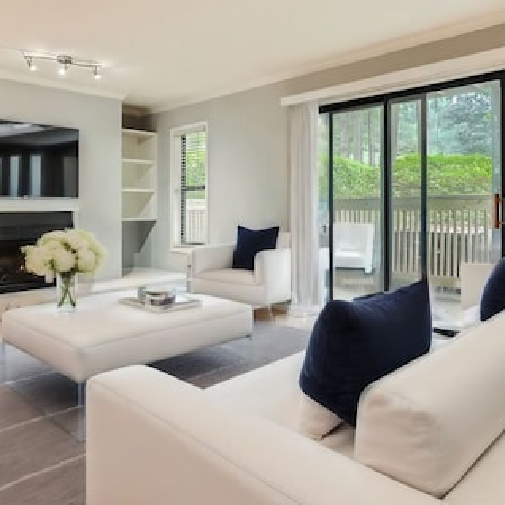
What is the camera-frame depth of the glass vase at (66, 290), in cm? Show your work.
Edge pixels: (66, 275), (67, 313)
True size parallel to the image plane ≈ 23.0 cm
Size in pixels = √((67 − 66)² + (313 − 275)²) = 38 px
Focal length ≈ 480 px
Depth = focal length × true size / size in pixels = 480 × 23.0 / 38 = 290.5 cm
